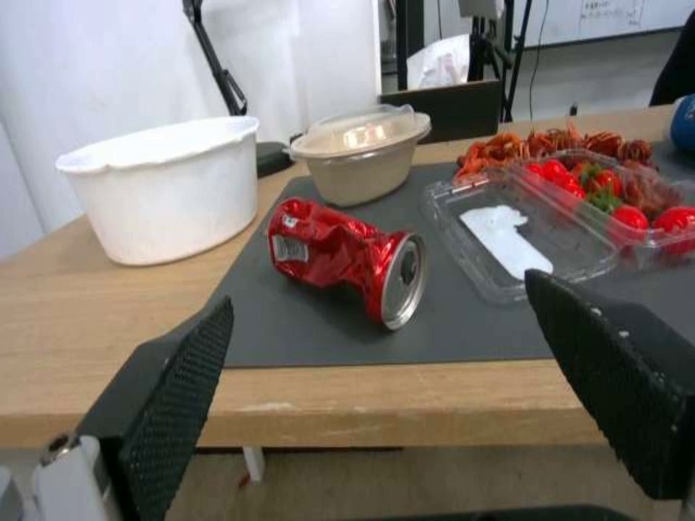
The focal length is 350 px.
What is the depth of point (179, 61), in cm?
76.7
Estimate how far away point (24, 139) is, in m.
0.853
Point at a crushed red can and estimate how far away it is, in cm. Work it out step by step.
Location: (322, 247)
Endpoints: (272, 216), (423, 291)
Size in pixels = sqrt((423 - 272)**2 + (291 - 216)**2) = 169 px
Real size ~ 13.1 cm
Depth = focal length * real size / size in pixels = 350 * 13.1 / 169 = 27.1 cm
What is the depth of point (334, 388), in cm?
20.7
